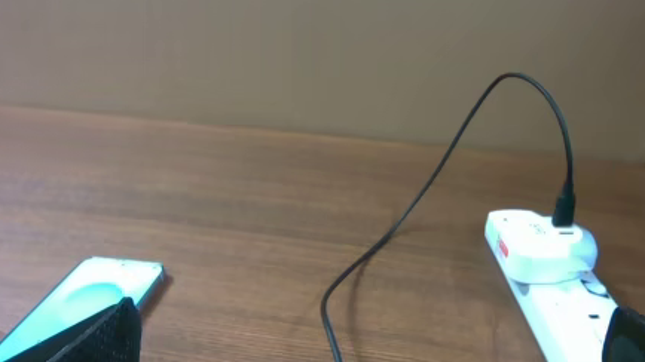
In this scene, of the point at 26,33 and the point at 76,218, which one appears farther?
the point at 26,33

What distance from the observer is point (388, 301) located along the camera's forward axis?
37.1 centimetres

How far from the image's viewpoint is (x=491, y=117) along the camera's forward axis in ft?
1.990

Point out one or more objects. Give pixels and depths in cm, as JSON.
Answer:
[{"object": "socket", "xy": [572, 309], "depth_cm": 32.4}]

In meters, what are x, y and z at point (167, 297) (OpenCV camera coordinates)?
(-0.114, 0.086, 0.377)

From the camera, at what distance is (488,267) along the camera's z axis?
40.6 cm

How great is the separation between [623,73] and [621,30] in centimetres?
5.4

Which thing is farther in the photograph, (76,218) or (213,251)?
(76,218)

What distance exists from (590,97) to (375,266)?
1.238ft

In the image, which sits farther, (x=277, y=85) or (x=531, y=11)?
(x=277, y=85)

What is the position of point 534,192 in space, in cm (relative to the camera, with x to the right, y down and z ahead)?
(23.9, 1.3, 52.4)

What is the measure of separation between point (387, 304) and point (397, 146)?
0.296m

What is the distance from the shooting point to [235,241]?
0.439 meters

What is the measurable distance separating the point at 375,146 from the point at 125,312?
54.2cm

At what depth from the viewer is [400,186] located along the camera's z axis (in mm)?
530

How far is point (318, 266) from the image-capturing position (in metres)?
0.409

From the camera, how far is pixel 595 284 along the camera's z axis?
13.82 inches

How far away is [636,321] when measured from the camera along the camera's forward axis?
0.081 m
